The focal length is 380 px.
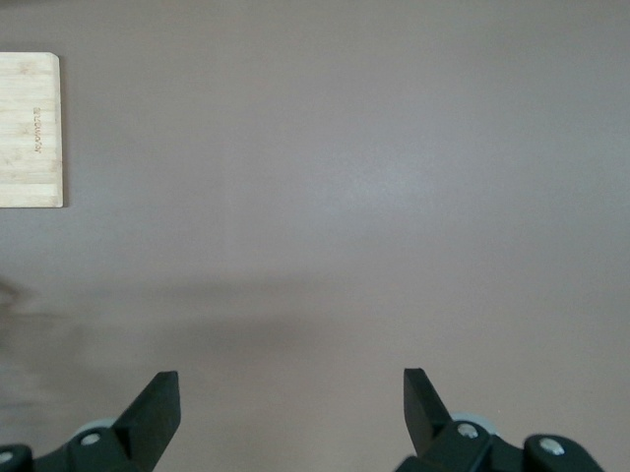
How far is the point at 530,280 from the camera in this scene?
2.001 ft

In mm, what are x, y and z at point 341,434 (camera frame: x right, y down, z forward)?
(39, 324, 623)

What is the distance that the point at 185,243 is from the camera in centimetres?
61.2

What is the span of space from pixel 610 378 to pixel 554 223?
0.27 metres

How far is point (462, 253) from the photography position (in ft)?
2.00

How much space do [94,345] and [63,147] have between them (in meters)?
0.33

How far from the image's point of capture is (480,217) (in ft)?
1.99

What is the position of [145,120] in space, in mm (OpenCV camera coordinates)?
(-275, -187, 605)

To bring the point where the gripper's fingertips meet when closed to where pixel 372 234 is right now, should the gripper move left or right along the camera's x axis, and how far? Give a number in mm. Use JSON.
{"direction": "right", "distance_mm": 99}

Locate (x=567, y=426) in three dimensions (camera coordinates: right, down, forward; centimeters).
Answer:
(41.0, 31.0, 61.8)

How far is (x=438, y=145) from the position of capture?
603 mm

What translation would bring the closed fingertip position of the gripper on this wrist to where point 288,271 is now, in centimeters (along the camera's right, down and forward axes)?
(-3.5, -0.5, 44.9)

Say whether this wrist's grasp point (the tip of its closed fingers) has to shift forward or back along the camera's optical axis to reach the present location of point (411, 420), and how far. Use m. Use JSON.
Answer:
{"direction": "back", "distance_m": 0.031}

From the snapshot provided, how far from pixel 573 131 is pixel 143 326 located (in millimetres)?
760

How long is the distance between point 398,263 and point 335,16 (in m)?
0.40

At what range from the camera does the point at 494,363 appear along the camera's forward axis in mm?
616

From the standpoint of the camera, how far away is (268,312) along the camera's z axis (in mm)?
615

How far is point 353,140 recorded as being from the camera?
604 millimetres

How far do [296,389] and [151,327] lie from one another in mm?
258

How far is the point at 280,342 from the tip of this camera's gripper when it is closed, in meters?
0.47

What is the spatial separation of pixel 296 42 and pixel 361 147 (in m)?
0.19

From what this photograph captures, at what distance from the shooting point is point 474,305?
24.11 inches
